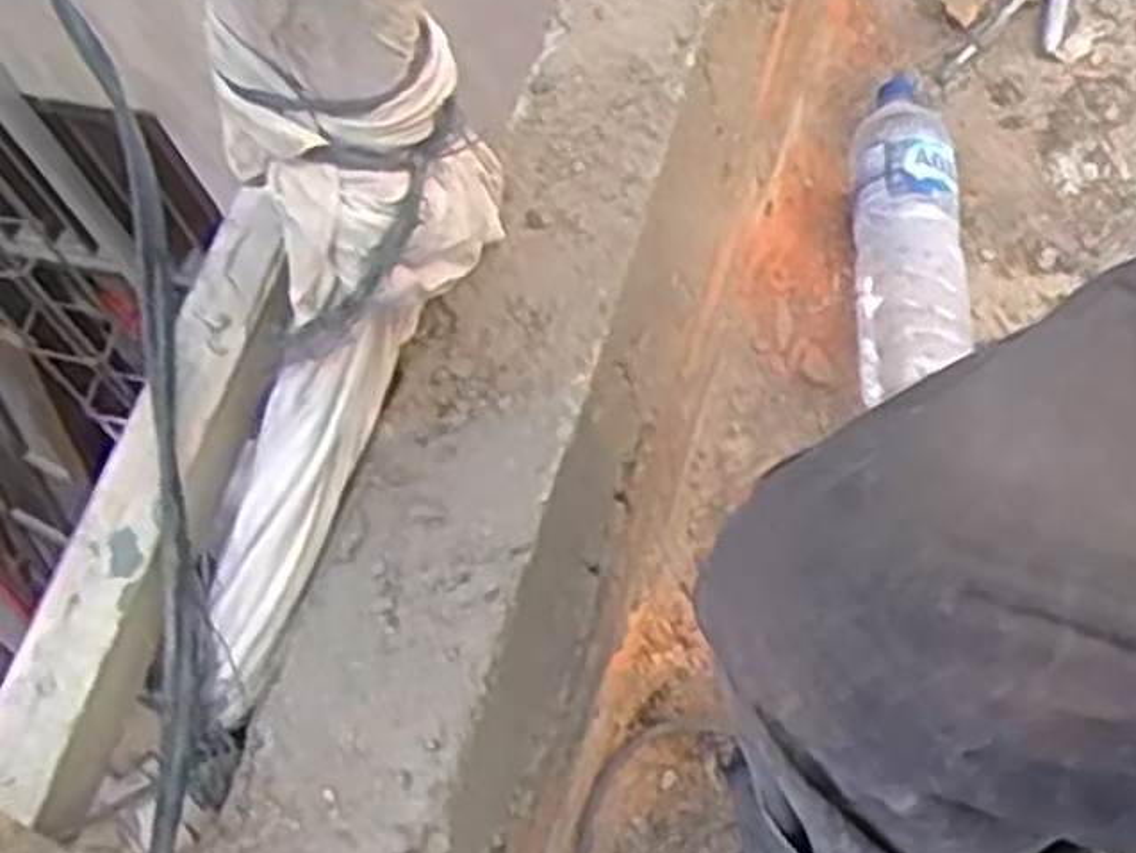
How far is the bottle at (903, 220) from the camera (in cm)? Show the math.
Edge pixels: (899, 74), (918, 380)
Physical span ≈ 24.8 cm
Span in pixels = √((918 - 899)² + (380 - 74)²) = 307 px
Focal length ≈ 1300 px
Depth = focal length × physical span / span in pixels = 1300 × 24.8 / 307 = 105.0 cm
